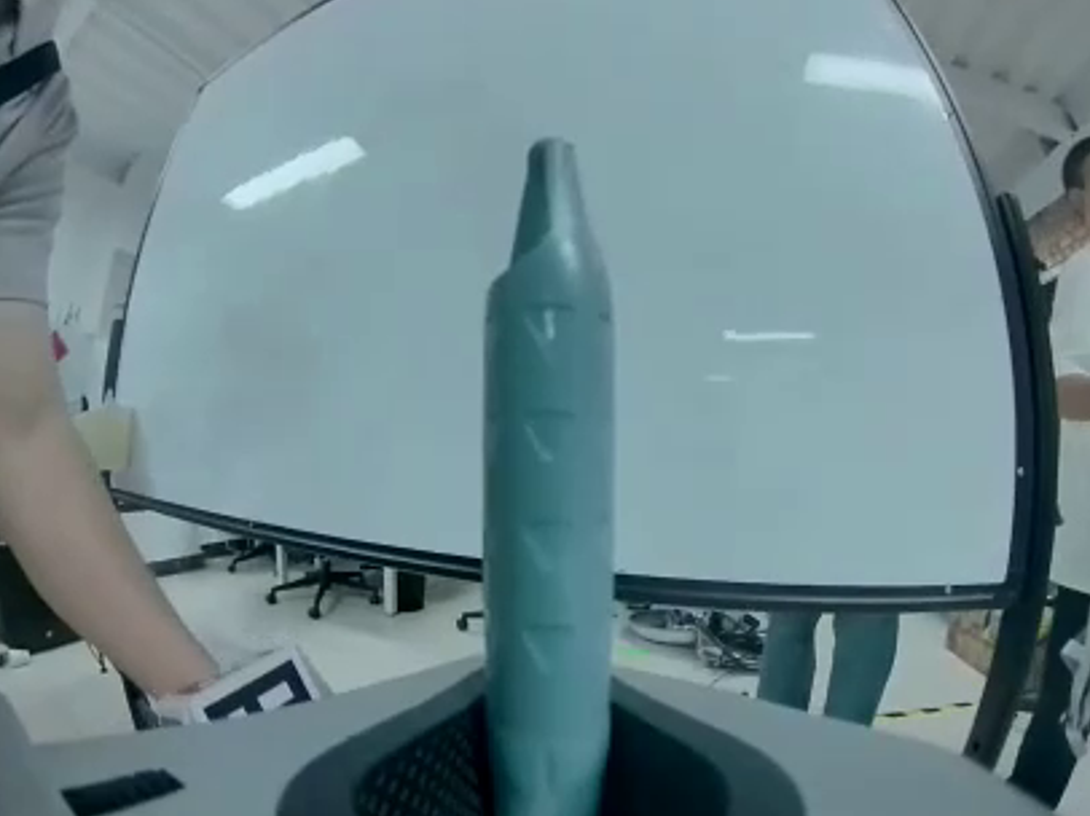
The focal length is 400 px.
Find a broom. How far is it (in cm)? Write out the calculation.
Location: (549, 505)
Endpoints: (487, 594), (610, 594)
Span in pixels = 610 − 487 = 123 px
Actual span ≈ 2.3 cm
Depth = focal length × actual span ÷ span in pixels = 400 × 2.3 ÷ 123 = 7.5 cm
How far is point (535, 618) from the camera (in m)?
0.069
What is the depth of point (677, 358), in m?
0.264
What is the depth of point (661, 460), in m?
0.269
